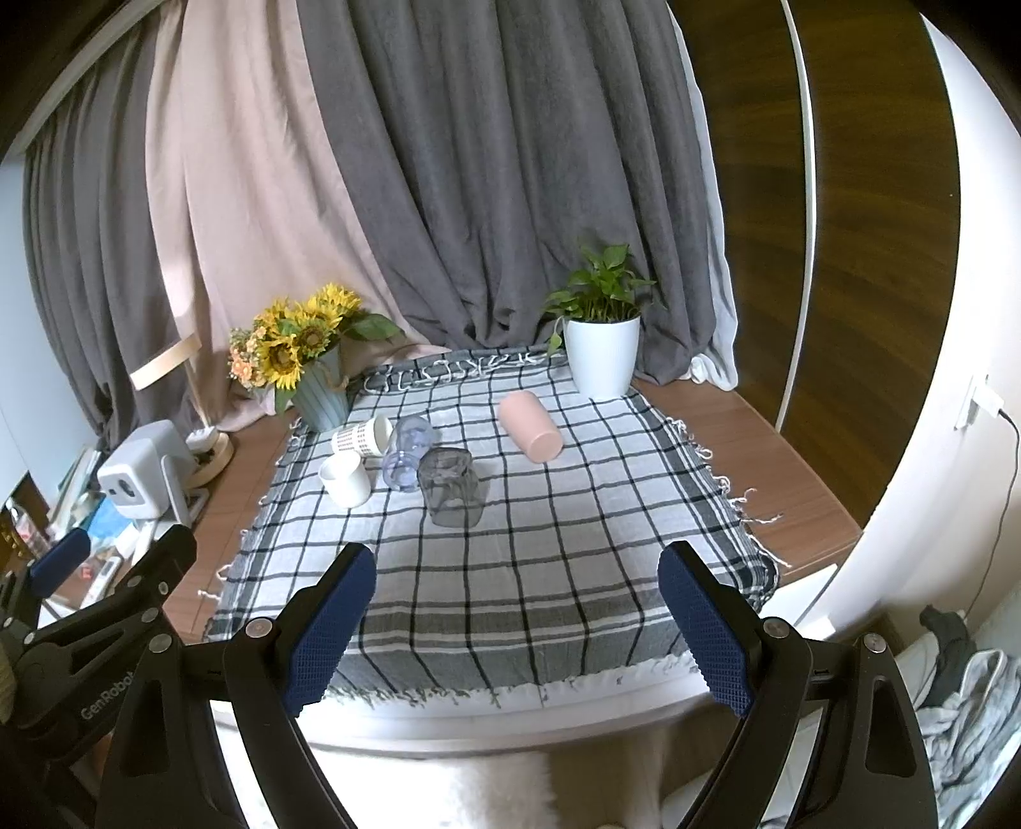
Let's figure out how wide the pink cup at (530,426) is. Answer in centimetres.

6.7 cm.

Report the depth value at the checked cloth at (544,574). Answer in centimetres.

42.0 cm.

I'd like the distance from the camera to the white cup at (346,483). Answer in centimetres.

50.8 cm.

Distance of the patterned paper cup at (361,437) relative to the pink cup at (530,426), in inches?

10.7 in.

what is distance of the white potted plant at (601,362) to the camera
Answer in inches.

25.9 in.

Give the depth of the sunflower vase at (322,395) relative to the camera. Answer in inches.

26.9 in.

